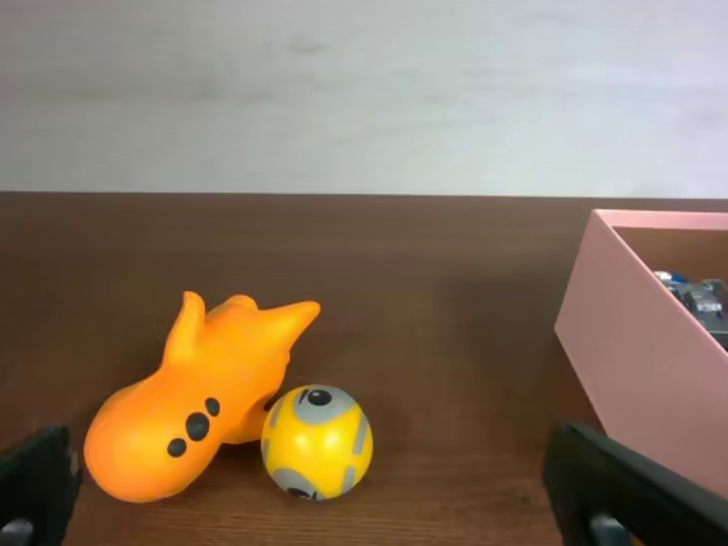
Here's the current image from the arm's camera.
Depth reading at the orange toy @ [190, 410]?
=> 244 mm or so.
Teleop here, how wide is the yellow toy @ [316, 437] so I can set the jaws?
=> roughly 57 mm
